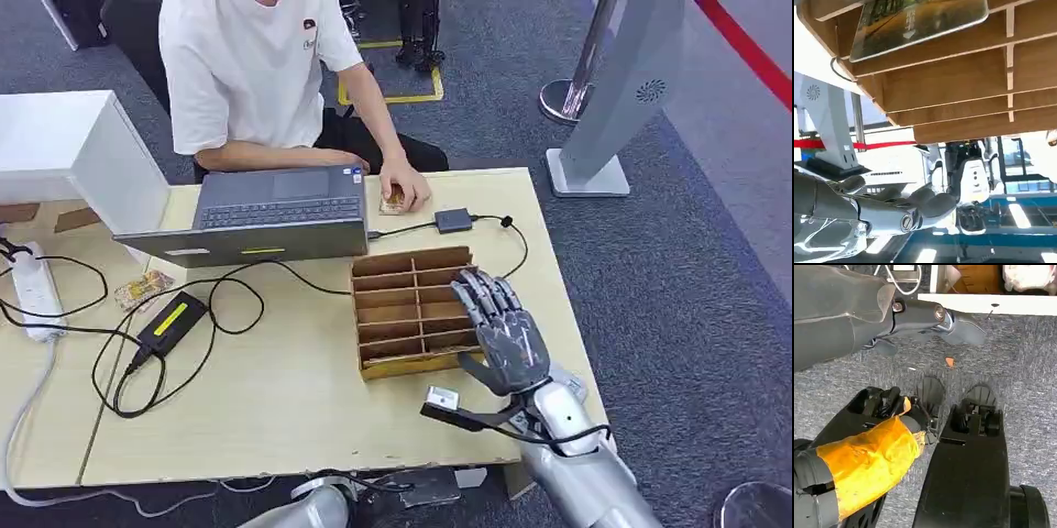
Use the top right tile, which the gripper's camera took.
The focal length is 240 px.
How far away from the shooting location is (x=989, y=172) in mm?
2147

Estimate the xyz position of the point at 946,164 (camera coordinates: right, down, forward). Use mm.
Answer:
(162, 275, 2004)

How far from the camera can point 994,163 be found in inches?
85.54

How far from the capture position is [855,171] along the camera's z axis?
1.375 meters

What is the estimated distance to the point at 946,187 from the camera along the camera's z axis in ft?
6.532

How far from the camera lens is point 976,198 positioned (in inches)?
77.43

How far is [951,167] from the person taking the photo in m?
2.006

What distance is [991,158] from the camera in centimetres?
214.5

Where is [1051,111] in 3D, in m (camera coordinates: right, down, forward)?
(0.101, -0.016, 0.209)

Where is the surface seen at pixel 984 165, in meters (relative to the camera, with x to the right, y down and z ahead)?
(0.470, 0.275, 2.014)

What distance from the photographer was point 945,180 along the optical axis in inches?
77.84

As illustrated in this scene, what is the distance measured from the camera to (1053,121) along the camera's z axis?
20.8 centimetres
